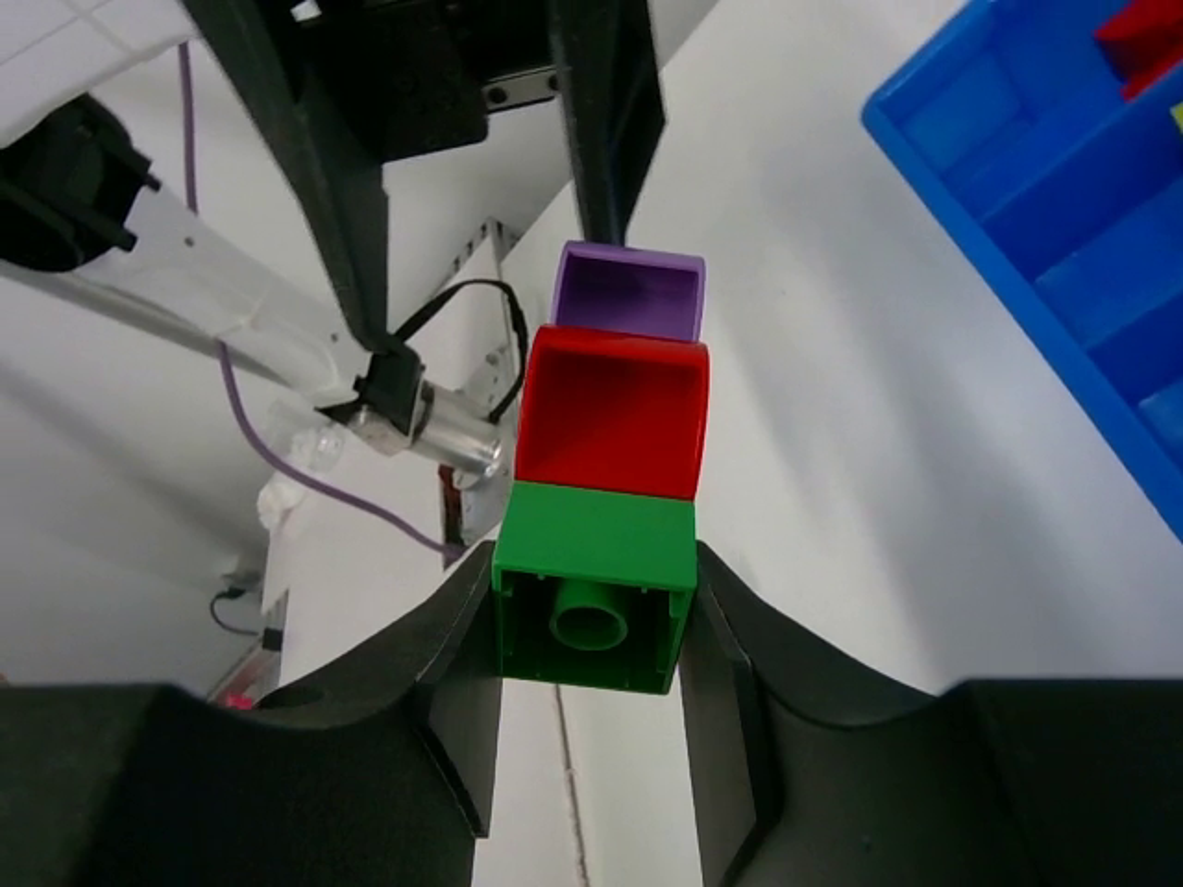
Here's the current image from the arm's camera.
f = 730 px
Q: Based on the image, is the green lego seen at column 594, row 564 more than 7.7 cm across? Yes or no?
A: No.
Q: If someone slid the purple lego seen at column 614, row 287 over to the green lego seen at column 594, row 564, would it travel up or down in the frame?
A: Down.
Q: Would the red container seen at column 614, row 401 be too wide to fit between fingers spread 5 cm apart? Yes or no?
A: No.
